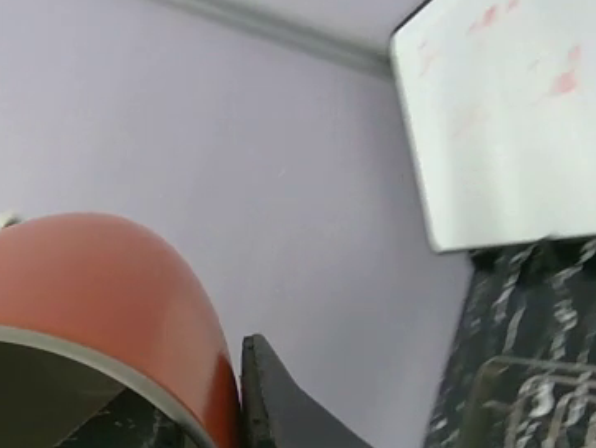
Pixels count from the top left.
Compared with the spot at (x=170, y=297), is the spot at (x=116, y=345) farther from the camera?
Answer: No
Compared with the spot at (x=226, y=168), is the mug near (x=22, y=292) farther from the camera?
Answer: No
Compared with the spot at (x=530, y=119), is the spot at (x=270, y=38) farther from the camera?
Answer: Yes
